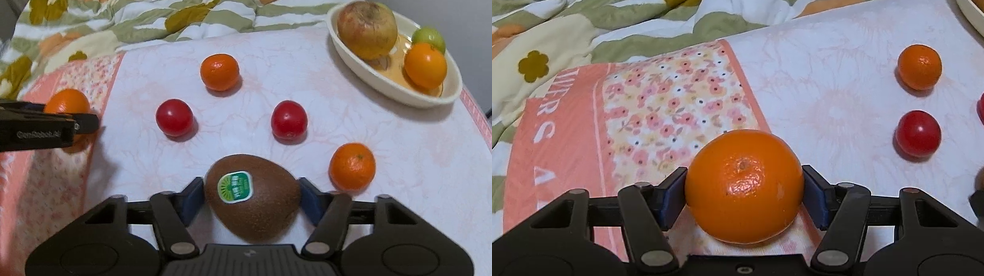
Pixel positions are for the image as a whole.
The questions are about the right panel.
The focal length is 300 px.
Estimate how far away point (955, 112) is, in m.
0.200
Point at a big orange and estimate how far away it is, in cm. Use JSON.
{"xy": [745, 185], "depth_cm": 12.1}
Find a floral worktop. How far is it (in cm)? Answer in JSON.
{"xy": [826, 75], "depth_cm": 22.3}
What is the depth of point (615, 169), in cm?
17.9
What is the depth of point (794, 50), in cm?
23.9
